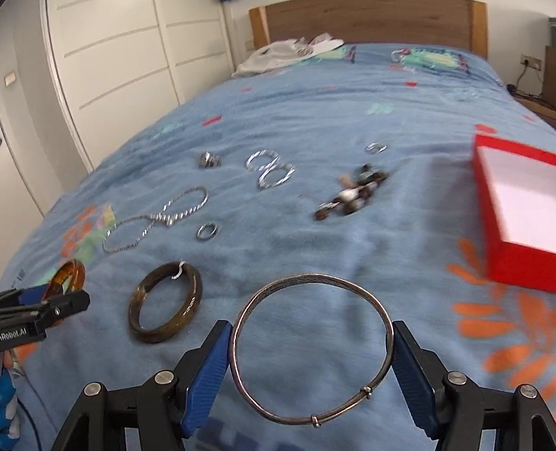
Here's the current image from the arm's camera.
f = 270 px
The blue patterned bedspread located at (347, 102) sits 50.1 cm from the camera.
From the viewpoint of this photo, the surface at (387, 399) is 10.7 cm away.
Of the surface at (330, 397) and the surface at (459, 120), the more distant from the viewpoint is the surface at (459, 120).
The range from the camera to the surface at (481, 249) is 16.1 cm.
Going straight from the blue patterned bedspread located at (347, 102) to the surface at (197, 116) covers 40.0 cm.
